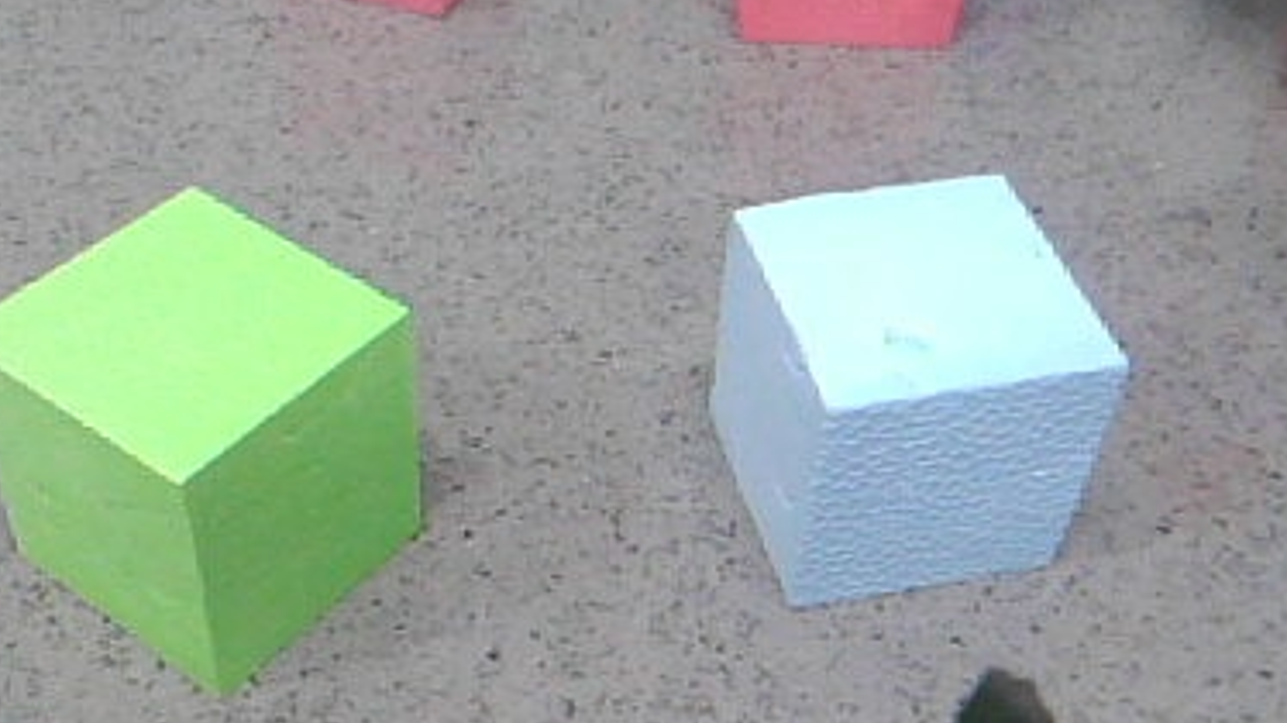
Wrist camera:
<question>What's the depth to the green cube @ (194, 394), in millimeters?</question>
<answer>301 millimeters</answer>
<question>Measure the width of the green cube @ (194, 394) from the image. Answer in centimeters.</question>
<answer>8.9 centimeters</answer>
